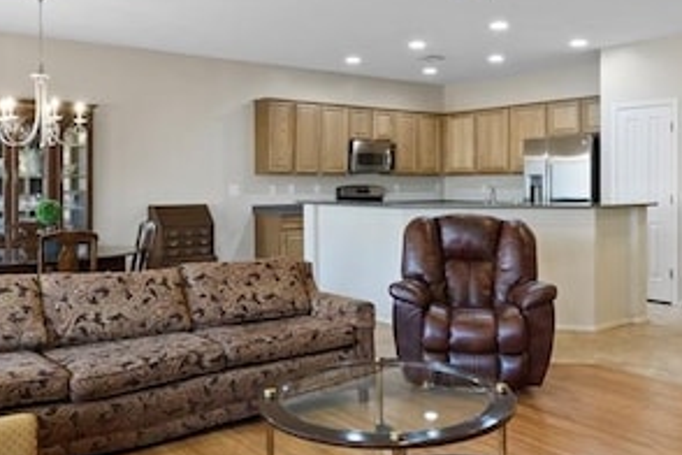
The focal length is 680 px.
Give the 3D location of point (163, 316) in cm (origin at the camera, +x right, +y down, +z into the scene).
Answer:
(-94, 47, 369)

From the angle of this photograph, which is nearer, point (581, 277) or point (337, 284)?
point (581, 277)

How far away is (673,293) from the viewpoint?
21.7ft

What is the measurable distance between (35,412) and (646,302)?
16.9 feet

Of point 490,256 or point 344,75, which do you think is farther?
point 344,75

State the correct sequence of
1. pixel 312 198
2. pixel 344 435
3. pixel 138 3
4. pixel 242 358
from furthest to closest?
pixel 312 198, pixel 138 3, pixel 242 358, pixel 344 435

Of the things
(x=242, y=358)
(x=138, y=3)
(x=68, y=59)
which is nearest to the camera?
(x=242, y=358)

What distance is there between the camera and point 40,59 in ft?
21.2

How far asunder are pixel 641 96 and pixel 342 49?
3.10 metres

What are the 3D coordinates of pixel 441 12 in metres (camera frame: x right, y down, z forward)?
(0.84, -1.79, 5.52)

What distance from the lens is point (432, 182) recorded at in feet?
32.2

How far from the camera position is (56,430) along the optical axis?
9.94ft

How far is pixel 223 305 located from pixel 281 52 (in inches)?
158

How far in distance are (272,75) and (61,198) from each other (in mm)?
2848

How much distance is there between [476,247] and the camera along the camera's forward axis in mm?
4433

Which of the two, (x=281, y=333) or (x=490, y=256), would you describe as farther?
(x=490, y=256)

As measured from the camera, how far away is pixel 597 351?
4.92 meters

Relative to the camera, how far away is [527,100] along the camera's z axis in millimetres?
8557

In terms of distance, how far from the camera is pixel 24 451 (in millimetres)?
2037

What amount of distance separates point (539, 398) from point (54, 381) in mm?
2583

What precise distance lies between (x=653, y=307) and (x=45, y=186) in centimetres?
587

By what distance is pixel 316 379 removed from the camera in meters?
3.06

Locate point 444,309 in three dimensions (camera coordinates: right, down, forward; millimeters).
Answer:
(649, 505, 4210)
